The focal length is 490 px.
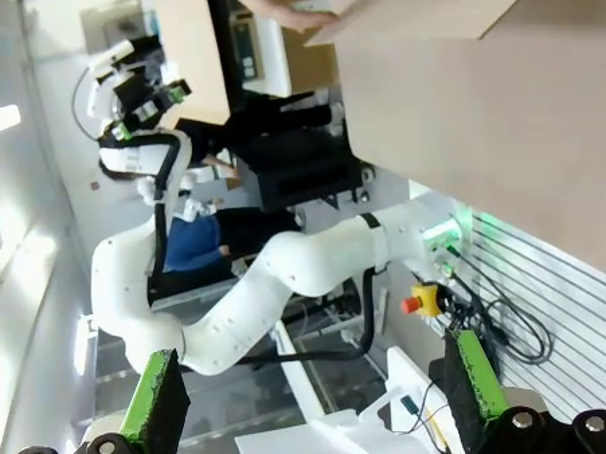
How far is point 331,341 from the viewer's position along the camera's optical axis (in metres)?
3.93

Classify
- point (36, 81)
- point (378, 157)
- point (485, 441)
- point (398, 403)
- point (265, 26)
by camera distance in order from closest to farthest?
point (485, 441), point (378, 157), point (398, 403), point (265, 26), point (36, 81)

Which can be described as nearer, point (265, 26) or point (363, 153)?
point (363, 153)

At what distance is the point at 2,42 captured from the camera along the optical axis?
3.93m

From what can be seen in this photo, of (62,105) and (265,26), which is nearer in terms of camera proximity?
(265,26)

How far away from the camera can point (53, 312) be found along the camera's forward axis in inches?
152.35

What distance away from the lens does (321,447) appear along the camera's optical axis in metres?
1.08

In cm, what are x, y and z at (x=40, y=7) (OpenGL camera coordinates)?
(-304.0, 259.0, -472.6)

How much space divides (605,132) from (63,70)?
5.82m

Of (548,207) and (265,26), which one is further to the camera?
(265,26)

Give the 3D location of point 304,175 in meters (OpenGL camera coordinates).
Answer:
(0.008, 0.303, -2.843)

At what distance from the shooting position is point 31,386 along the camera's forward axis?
9.428 ft

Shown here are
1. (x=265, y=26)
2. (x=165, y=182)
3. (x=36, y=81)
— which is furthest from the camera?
(x=36, y=81)

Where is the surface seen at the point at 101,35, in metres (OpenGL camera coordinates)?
(-2.350, 2.262, -5.093)

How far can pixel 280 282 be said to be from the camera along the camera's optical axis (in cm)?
91.4

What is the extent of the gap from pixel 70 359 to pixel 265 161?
2708mm

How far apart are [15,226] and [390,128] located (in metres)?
3.60

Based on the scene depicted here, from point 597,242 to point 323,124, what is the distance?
9.385 feet

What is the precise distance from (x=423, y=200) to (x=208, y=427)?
3.13m

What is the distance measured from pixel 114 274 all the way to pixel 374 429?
721mm

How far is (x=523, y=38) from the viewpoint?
504 millimetres

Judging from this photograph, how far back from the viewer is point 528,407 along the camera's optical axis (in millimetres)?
99

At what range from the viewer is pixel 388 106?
2.830 feet
